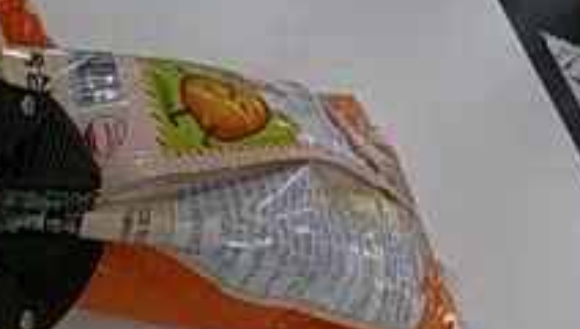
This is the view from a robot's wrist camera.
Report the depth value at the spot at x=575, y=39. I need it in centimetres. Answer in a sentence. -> The picture puts the spot at x=575, y=39 at a depth of 291.0 cm.
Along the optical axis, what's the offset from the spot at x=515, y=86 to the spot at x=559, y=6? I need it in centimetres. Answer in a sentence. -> The spot at x=559, y=6 sits deeper in the scene than the spot at x=515, y=86, by 252.1 cm.
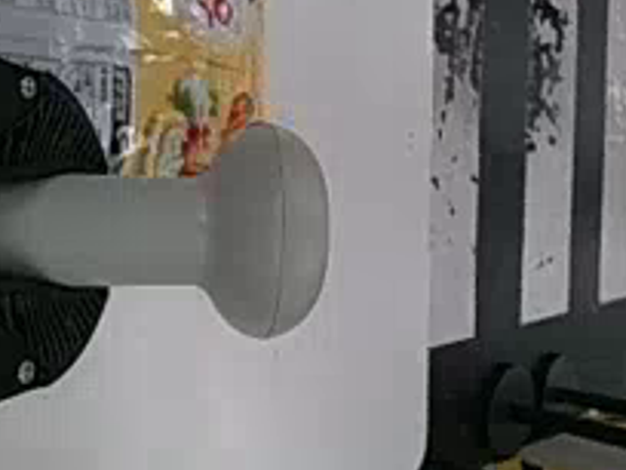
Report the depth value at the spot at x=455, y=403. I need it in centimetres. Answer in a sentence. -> The picture puts the spot at x=455, y=403 at a depth of 209.8 cm.
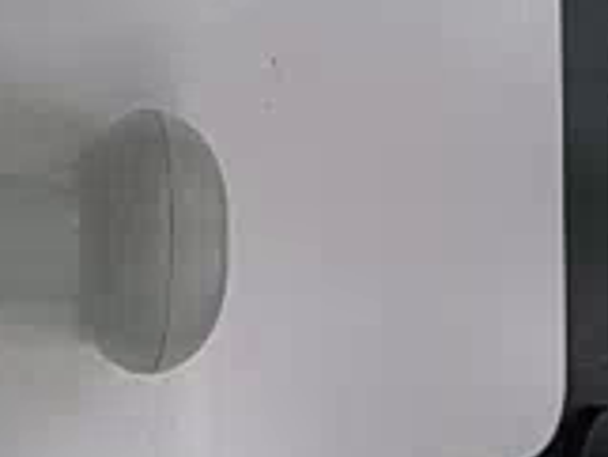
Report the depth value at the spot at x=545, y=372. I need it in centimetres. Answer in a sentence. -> The picture puts the spot at x=545, y=372 at a depth of 44.3 cm.
